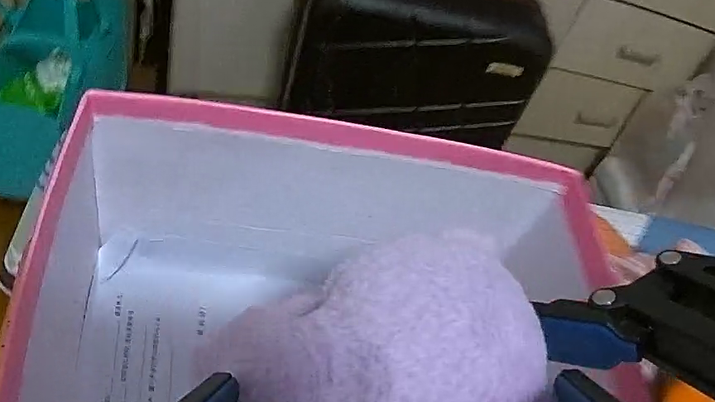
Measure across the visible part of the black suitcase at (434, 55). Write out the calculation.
True size: about 36.2 cm
Endpoints: (291, 13), (537, 86)
Size in the image = sqrt((537 - 291)^2 + (86 - 13)^2) = 257 px
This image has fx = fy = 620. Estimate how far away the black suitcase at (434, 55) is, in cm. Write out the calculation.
Depth = focal length * true size / size in the image = 620 * 36.2 / 257 = 87.3 cm
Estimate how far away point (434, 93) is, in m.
0.846
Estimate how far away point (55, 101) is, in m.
0.747
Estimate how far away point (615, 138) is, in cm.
133.2
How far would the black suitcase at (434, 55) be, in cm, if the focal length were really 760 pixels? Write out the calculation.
Depth = focal length * true size / size in the image = 760 * 36.2 / 257 = 107.1 cm
